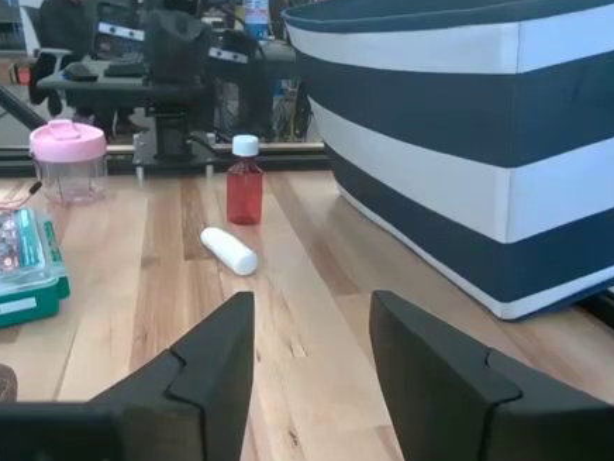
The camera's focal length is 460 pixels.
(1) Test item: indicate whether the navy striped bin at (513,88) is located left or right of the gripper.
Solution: It's right for the navy striped bin at (513,88).
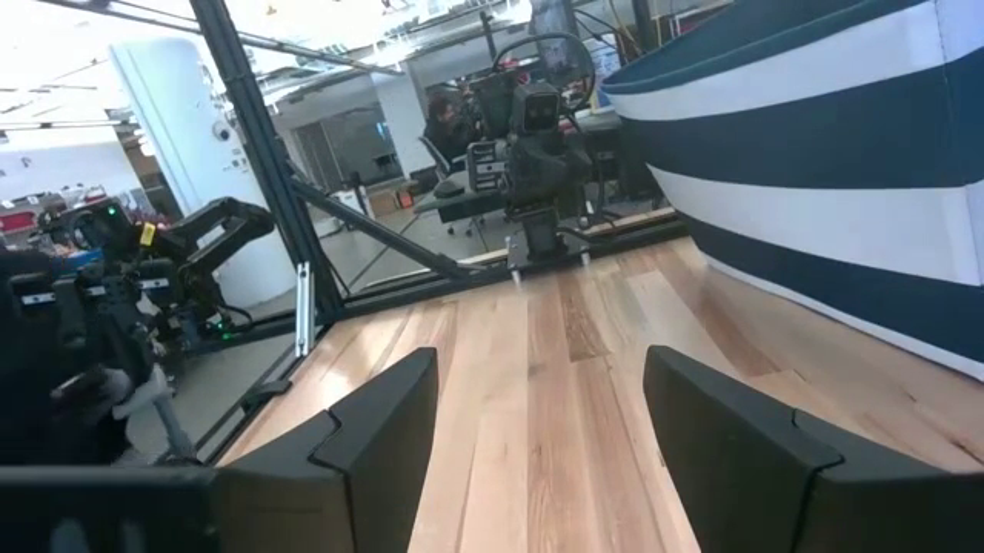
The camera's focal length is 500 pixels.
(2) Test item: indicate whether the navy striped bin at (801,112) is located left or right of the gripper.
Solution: It's right for the navy striped bin at (801,112).
